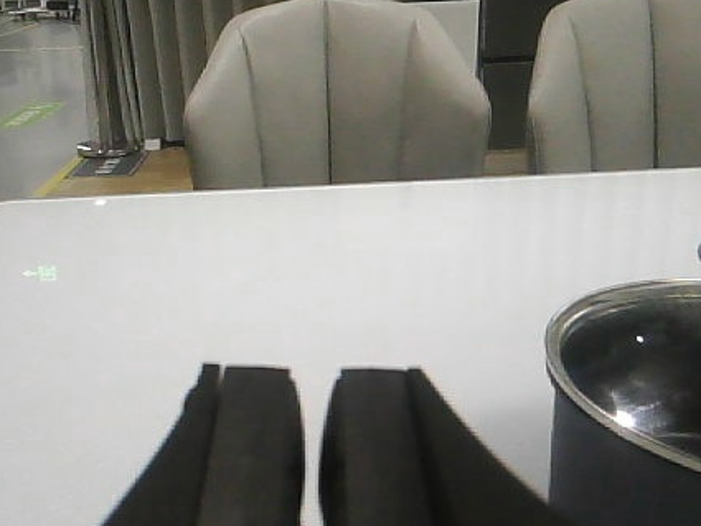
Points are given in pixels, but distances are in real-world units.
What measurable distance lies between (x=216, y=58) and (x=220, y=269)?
615 millimetres

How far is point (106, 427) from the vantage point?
1.523 ft

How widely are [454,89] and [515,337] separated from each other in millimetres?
712

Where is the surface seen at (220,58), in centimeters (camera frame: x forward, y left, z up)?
(119.5, 19.5, 30.7)

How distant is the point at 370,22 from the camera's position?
125.4cm

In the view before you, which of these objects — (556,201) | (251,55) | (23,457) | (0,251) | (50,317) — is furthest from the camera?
(251,55)

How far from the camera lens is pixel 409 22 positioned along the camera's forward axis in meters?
1.25

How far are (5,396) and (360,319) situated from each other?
0.24m

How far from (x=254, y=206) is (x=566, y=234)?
0.31 m

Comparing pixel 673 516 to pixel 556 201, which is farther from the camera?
pixel 556 201

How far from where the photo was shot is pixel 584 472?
33.1cm

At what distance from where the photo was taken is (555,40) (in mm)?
1229

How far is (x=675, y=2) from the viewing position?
4.175 ft

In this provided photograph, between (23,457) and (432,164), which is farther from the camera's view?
(432,164)

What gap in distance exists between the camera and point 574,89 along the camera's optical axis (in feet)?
4.00

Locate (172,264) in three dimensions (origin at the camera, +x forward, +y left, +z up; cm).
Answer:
(68.9, 15.3, -0.1)

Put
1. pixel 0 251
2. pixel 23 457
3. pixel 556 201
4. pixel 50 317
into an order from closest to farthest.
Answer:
pixel 23 457 < pixel 50 317 < pixel 0 251 < pixel 556 201

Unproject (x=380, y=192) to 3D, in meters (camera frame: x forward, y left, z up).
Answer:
(0.860, -0.032, 0.076)

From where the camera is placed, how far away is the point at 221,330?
57.6 cm

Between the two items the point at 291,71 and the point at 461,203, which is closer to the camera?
the point at 461,203

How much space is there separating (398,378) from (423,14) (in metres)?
1.23

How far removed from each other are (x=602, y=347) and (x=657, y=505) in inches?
3.59

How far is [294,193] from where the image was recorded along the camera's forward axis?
0.86 m
